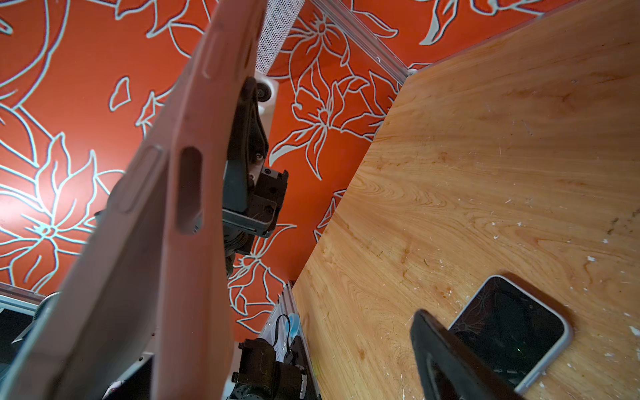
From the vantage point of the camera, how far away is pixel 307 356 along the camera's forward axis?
1.597 feet

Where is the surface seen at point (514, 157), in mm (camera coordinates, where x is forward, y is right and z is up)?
(303, 273, 45)

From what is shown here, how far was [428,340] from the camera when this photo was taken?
0.271 ft

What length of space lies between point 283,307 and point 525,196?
642 millimetres

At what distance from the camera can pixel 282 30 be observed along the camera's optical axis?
510 millimetres

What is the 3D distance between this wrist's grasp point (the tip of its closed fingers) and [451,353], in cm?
5.1

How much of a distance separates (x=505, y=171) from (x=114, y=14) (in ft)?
2.746

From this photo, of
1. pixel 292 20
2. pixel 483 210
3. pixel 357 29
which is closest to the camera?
pixel 483 210

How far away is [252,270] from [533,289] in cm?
66.1

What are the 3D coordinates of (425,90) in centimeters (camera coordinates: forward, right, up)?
(56.2, 28.3, 24.2)

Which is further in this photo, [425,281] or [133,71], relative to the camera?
[133,71]

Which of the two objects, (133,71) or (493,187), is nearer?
(493,187)

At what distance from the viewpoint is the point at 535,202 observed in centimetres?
25.9

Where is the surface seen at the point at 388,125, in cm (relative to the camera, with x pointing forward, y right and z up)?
(64.6, 21.9, 18.5)

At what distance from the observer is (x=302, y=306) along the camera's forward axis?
600 millimetres

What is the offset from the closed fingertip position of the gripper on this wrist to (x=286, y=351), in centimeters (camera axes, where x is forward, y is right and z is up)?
(45.7, -6.2, -31.3)

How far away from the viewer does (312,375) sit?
44.8 centimetres

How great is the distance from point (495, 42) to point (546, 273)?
0.421m

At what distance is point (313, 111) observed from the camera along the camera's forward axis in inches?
26.88

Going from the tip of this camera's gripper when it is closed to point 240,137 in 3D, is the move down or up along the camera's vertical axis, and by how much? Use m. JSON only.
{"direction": "up", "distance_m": 0.080}

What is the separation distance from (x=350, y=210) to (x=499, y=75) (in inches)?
15.45

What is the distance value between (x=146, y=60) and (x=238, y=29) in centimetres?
65.7

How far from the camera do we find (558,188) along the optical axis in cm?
24.8

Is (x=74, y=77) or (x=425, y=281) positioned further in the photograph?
(x=74, y=77)

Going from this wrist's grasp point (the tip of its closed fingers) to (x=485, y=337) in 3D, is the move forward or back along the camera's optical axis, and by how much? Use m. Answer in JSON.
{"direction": "forward", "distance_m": 0.143}

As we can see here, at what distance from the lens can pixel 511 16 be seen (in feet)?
1.365

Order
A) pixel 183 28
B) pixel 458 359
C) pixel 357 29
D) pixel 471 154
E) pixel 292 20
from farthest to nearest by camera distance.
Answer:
pixel 357 29, pixel 183 28, pixel 292 20, pixel 471 154, pixel 458 359
